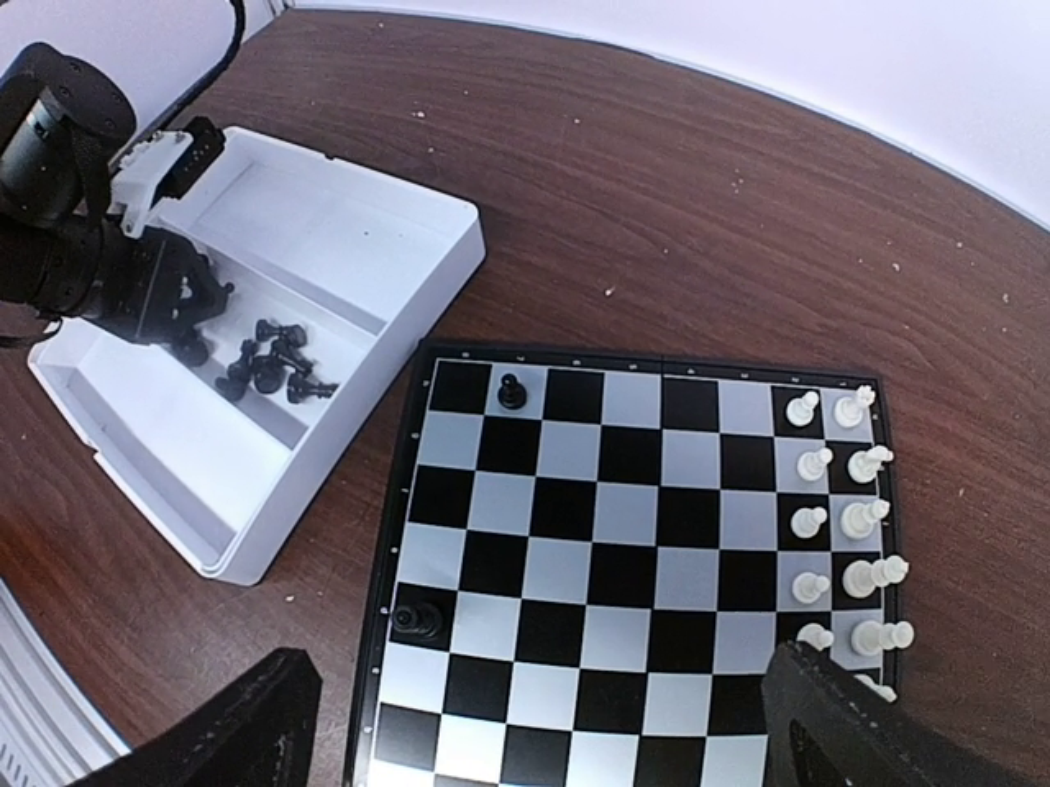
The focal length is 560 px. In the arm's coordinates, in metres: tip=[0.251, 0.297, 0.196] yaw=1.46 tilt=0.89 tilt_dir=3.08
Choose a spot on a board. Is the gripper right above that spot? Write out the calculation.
Board: at (607, 574)
Spot straight below the gripper: (566, 668)
Error right in the image ~ 0.021 m
Error up in the image ~ 0.045 m
Image right, in the arm's axes = (cos(yaw), sin(yaw)) = (cos(1.46), sin(1.46)) = (0.111, 0.994)
Image up, in the arm's axes = (-sin(yaw), cos(yaw)) = (-0.994, 0.111)
Move = error right * image right + error up * image up = 0.021 * (0.111, 0.994) + 0.045 * (-0.994, 0.111) = (-0.042, 0.026) m
Target = tip + move = (0.251, 0.297) + (-0.042, 0.026) = (0.209, 0.323) m
Distance to move = sqrt((-0.042)**2 + 0.026**2) = 0.049 m
Lined up (within 0.02 m)? 0.049 >= 0.02, so no
